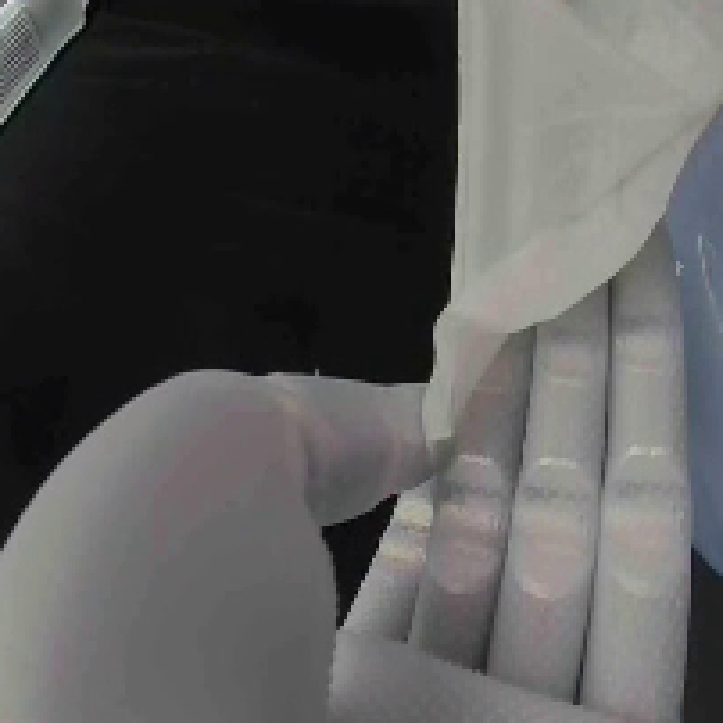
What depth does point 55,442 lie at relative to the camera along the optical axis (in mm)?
762

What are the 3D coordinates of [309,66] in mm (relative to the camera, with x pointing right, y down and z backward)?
(-115, -579, -1108)

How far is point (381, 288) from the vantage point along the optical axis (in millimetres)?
868

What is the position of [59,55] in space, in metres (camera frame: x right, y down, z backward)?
(-0.907, -0.789, -1.215)

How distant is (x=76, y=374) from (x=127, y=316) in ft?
0.43

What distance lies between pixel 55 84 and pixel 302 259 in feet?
3.15

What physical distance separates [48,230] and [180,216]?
1.110ft

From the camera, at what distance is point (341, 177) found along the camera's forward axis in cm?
97.0

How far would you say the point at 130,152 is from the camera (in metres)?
1.03

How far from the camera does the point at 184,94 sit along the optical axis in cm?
109.6

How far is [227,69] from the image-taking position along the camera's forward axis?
112.2cm

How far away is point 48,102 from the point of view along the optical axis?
1131mm

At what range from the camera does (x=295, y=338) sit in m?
0.83

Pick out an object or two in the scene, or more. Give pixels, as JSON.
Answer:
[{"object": "mask", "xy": [570, 55]}]

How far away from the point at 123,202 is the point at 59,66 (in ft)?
2.06
